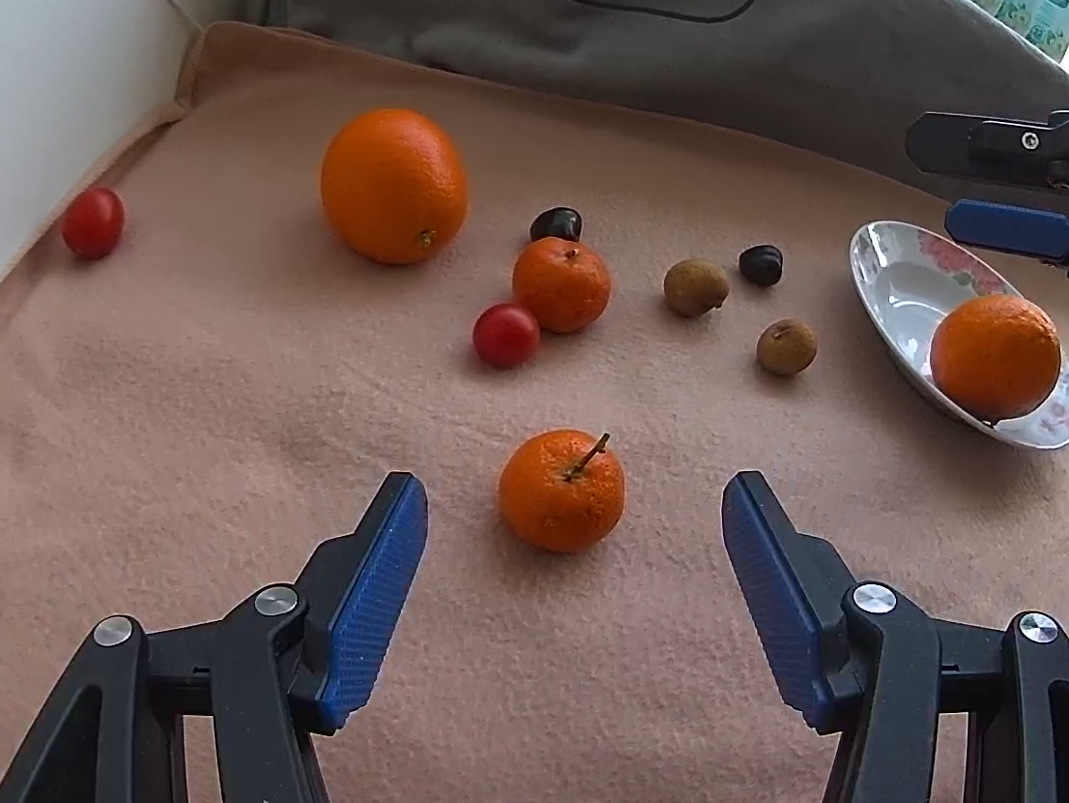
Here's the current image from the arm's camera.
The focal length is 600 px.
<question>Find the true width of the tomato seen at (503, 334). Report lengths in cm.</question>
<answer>Around 2.5 centimeters, I'd say.</answer>
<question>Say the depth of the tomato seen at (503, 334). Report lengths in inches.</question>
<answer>Estimated at 8.5 inches.</answer>
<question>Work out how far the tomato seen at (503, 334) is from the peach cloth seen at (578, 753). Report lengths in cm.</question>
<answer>I get 14.4 centimeters.</answer>
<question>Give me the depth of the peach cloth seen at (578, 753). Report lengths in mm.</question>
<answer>It's roughly 127 millimeters from the lens.</answer>
